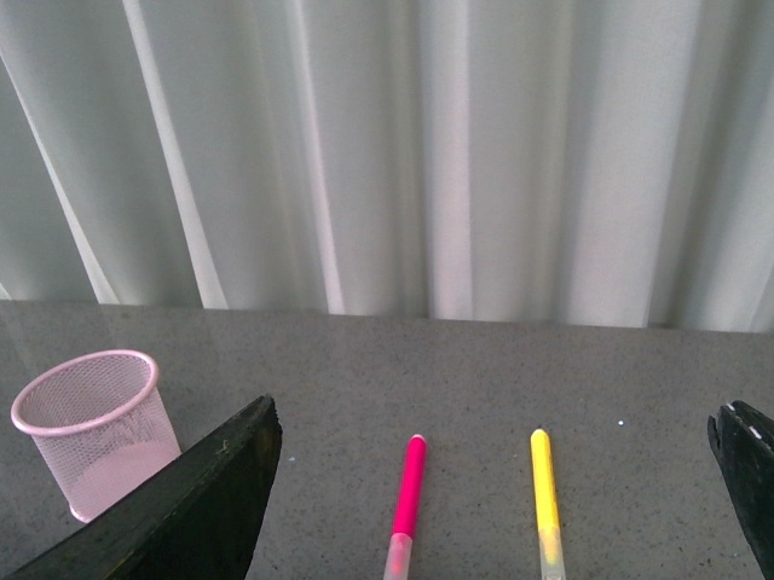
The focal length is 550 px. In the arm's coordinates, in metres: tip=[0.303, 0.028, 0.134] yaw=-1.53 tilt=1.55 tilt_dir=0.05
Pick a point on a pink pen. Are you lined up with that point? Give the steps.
Pink pen: pixel (400, 546)
Where the gripper would land if lowered straight down: below the picture
Gap right in the picture ~ -0.052 m
Gap up in the picture ~ 0.121 m
Picture right, in the arm's axes = (cos(yaw), sin(yaw)) = (cos(-1.53), sin(-1.53)) = (0.041, -0.999)
Picture up, in the arm's axes = (-sin(yaw), cos(yaw)) = (0.999, 0.041)
Move = gap right * picture right + gap up * picture up = -0.052 * (0.041, -0.999) + 0.121 * (0.999, 0.041) = (0.119, 0.057) m
Goal = tip + move = (0.303, 0.028) + (0.119, 0.057) = (0.422, 0.085) m
Length of the move = sqrt(0.119**2 + 0.057**2) = 0.132 m
Lined up (within 0.02 m)? 0.132 >= 0.02, so no
